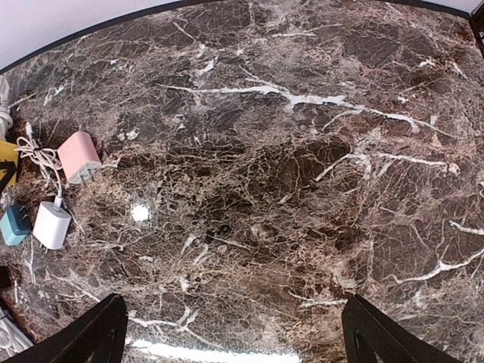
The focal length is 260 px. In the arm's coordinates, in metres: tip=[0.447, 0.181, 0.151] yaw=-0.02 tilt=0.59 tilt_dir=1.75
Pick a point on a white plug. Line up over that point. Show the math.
White plug: pixel (53, 219)
Going straight down, the gripper lands at: (257, 258)
Offset right in the picture ≈ -0.221 m
Offset up in the picture ≈ 0.031 m
Picture right, in the arm's axes = (cos(yaw), sin(yaw)) = (cos(-0.02), sin(-0.02)) = (1.000, -0.020)
Picture up, in the arm's axes = (-sin(yaw), cos(yaw)) = (0.020, 1.000)
Move = offset right × picture right + offset up × picture up = -0.221 × (1.000, -0.020) + 0.031 × (0.020, 1.000) = (-0.220, 0.035) m
Goal = tip + move = (0.447, 0.181) + (-0.220, 0.035) = (0.227, 0.216) m
Length of the move = √((-0.220)² + 0.035²) = 0.223 m
Already lined up (within 0.02 m)? 0.223 ≥ 0.02, so no
